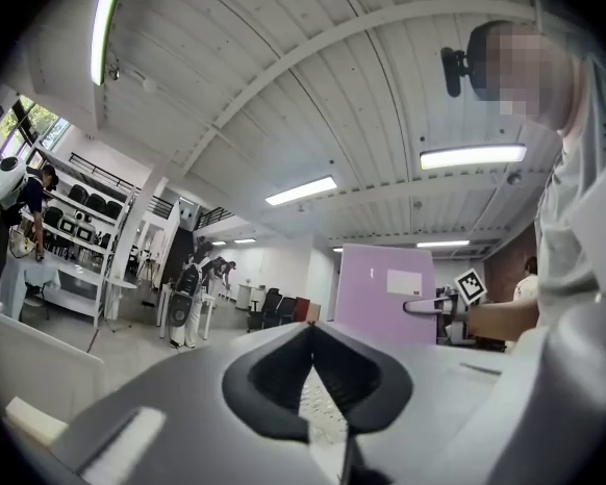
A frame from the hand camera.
Point (257,175) is how far from the folder at (386,296)? A rough figure will do.
9ft.
Camera-to-folder at (386,296) range? A rough figure will do.
1ft.
How far into the scene is point (172,312), counting from the camera? A rough figure will do.
5ft.
In this image, is point (255,210) over 31ft away from the camera?
No.
From where this photo was taken, how far away is point (347,123)? A rough figure will do.
5ft.
Depth estimate for point (337,198), please. A rough figure will do.
9ft.
